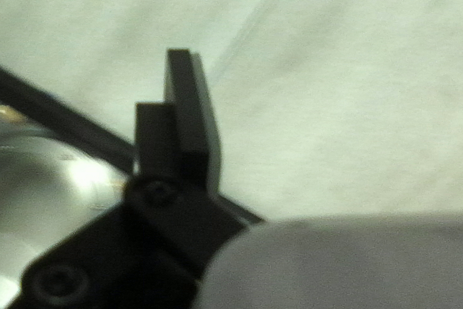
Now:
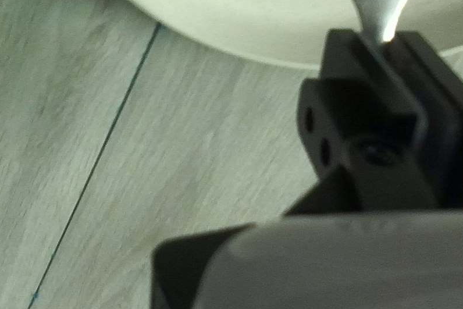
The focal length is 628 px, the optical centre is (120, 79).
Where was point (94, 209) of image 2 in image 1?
[257, 34]
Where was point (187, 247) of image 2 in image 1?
on the gripper
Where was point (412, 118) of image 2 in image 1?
on the gripper
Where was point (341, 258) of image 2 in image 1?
on the gripper
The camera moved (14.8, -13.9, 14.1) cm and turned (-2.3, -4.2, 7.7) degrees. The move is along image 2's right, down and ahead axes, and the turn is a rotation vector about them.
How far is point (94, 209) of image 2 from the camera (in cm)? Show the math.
In image 1: (257, 34)
Lens distortion: small
With the camera's turn undone = (257, 34) rotated by (2.3, 4.2, -7.7) degrees = (297, -14)
Disparity in y = -14 - 209 = -223 px
Pixels from centre = -14 - 79 = -93 px
Depth = (focal length × move down - pixels from centre × move ahead) / disparity = (628 × (-13.9) - (-93) × 14.1) / (-223) = (-8729.2 - (-1311.3)) / (-223) = -7417.9 / (-223) = 33.3 cm
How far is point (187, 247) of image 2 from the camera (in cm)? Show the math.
In image 1: it moves with the camera, so can't triangulate
Estimated depth ≈ 10.6 cm
